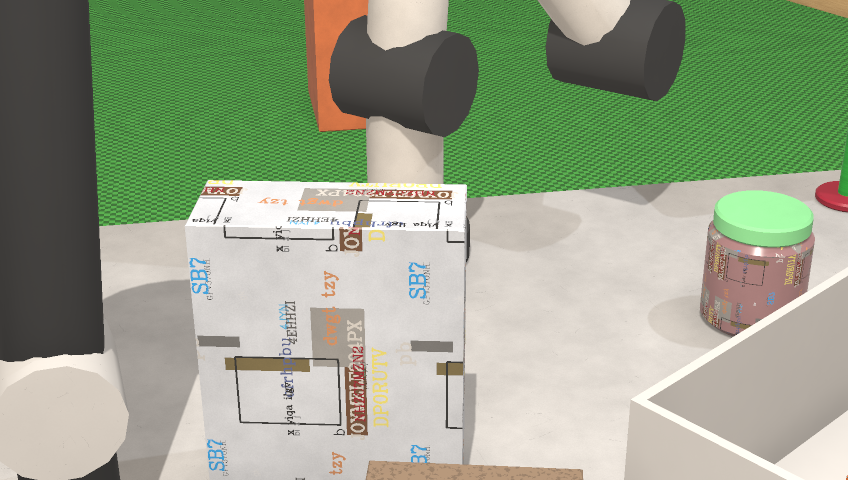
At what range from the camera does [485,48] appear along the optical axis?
13.620 feet

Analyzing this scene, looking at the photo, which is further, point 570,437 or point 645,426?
point 570,437

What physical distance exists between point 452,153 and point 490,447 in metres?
2.540

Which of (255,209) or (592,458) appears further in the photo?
(592,458)

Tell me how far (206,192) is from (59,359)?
161 mm

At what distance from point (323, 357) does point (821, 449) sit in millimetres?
341

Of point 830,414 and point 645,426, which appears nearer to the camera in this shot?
point 645,426

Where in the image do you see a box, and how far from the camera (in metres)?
[328, 326], 0.736 metres

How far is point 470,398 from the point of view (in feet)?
2.960

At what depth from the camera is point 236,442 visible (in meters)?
0.776

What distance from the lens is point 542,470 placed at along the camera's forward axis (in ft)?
2.302

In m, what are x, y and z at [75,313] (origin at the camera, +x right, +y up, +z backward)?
(-0.170, -0.036, -0.624)

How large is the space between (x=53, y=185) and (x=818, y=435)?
1.747ft

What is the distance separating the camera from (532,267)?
107.9 centimetres

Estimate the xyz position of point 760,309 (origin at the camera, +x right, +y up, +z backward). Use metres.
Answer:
(0.251, -0.052, -0.952)

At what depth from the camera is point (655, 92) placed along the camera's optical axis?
41.55 inches

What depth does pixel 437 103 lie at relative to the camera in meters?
0.991

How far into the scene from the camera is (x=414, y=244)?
27.95 inches
